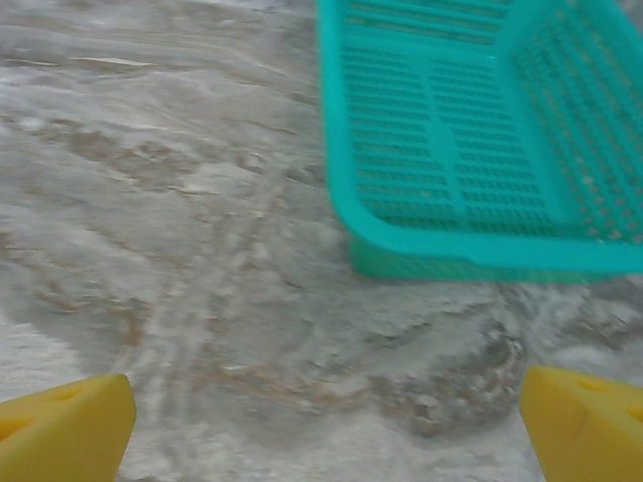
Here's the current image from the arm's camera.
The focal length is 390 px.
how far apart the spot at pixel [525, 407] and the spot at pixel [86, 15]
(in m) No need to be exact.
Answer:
0.46 metres
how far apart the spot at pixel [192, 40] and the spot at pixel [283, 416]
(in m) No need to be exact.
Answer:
0.35 metres
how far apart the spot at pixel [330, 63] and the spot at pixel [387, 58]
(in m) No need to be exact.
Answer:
0.21 metres
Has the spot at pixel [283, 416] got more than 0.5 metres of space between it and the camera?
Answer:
no
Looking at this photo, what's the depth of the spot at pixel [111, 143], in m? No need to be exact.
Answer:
0.30 metres
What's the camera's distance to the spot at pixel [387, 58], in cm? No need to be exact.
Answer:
41 centimetres
